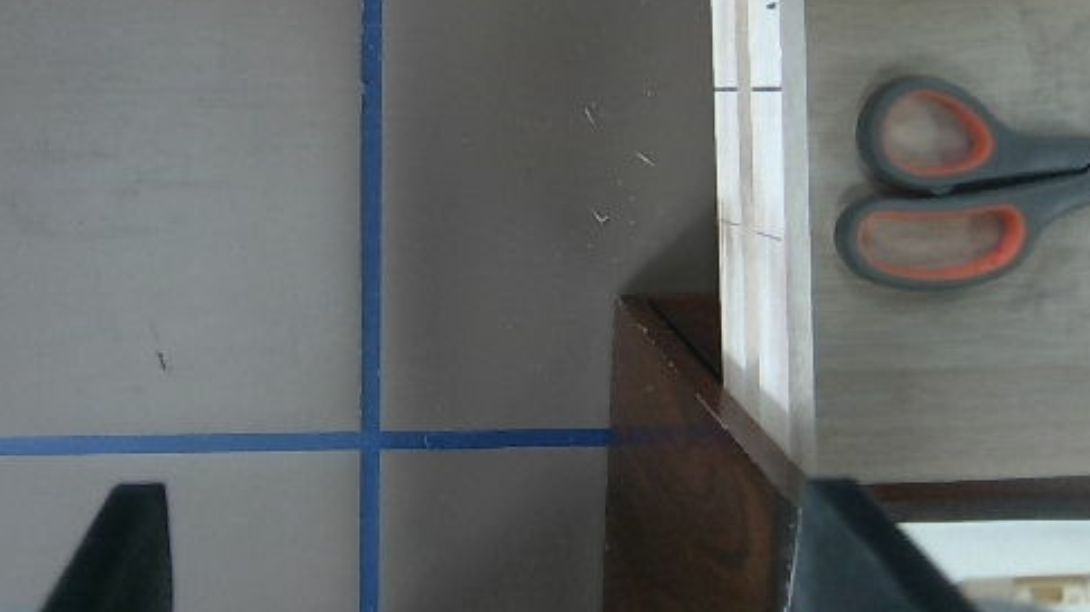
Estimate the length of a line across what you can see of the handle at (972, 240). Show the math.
Actual size ≈ 3.3 cm
Edges: (967, 193), (978, 282)
Apparent size = sqrt((978 - 967)^2 + (282 - 193)^2) = 90 px
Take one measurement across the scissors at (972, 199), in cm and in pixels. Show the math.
Actual size ≈ 6.7 cm
Edges: (954, 287), (991, 113)
Apparent size = sqrt((991 - 954)^2 + (287 - 113)^2) = 178 px
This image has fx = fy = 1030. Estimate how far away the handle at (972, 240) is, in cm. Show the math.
Depth = focal length * actual size / apparent size = 1030 * 3.3 / 90 = 37.8 cm
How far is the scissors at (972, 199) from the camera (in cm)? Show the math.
Depth = focal length * actual size / apparent size = 1030 * 6.7 / 178 = 38.8 cm
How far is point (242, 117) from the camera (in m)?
0.486
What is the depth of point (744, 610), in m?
0.354
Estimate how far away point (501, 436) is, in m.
0.520
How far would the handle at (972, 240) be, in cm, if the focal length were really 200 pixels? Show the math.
Depth = focal length * actual size / apparent size = 200 * 3.3 / 90 = 7.3 cm
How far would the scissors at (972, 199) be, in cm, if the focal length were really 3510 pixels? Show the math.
Depth = focal length * actual size / apparent size = 3510 * 6.7 / 178 = 132.1 cm
